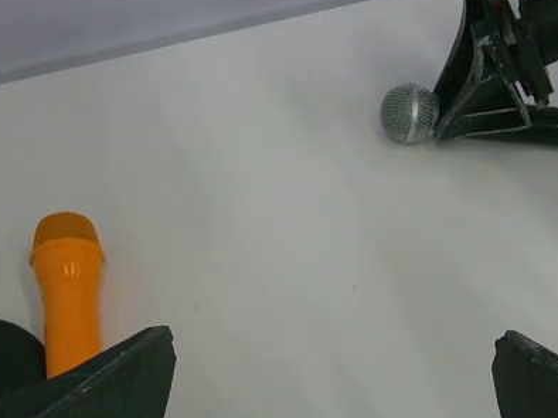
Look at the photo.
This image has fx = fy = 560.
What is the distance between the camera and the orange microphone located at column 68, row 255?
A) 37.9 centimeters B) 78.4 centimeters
A

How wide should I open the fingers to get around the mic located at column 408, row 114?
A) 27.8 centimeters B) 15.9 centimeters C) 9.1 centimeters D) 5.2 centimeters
D

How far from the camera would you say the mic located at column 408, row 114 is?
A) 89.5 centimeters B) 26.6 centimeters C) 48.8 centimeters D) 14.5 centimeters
C

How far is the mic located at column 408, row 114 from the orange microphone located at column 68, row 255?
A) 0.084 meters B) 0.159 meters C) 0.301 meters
C

